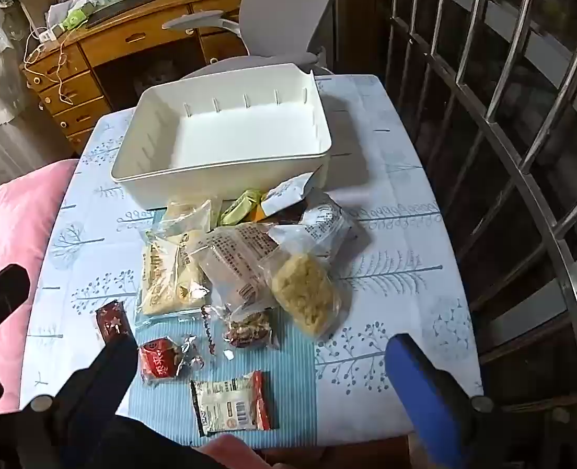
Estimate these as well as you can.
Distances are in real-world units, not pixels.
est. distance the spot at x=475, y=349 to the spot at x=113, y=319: 477 millimetres
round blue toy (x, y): not in the image
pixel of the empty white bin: x=230, y=178
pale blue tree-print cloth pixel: x=391, y=252
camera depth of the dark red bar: 371 millimetres
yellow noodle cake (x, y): x=303, y=293
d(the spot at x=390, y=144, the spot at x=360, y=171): 89 millimetres
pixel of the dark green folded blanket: not in view
